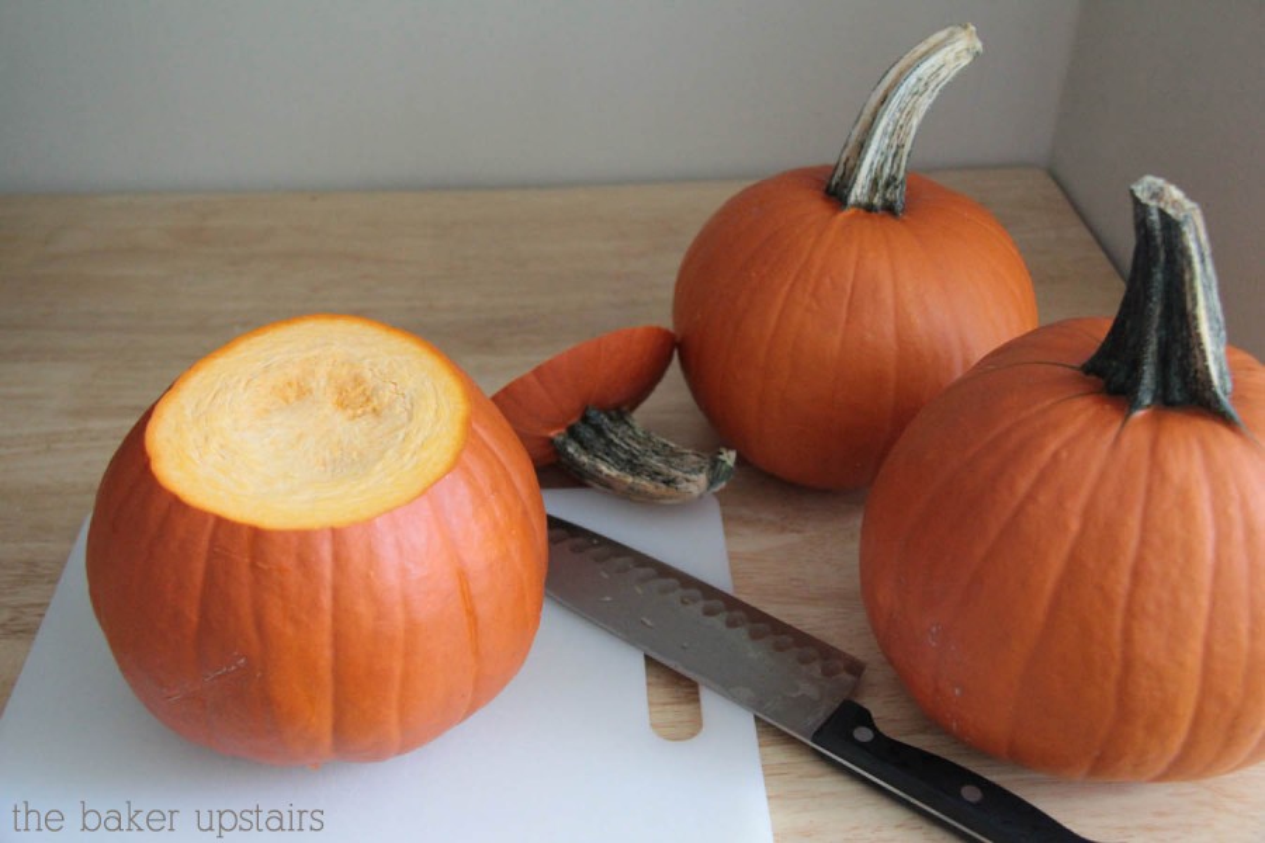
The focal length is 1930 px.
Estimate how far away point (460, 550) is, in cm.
72.9
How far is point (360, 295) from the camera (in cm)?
109.3
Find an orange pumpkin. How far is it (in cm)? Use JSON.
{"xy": [846, 292], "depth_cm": 85.6}
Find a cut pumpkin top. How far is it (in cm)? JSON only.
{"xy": [311, 425], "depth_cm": 73.8}
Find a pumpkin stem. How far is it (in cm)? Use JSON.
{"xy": [1168, 311], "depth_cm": 71.4}
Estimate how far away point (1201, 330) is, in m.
0.706
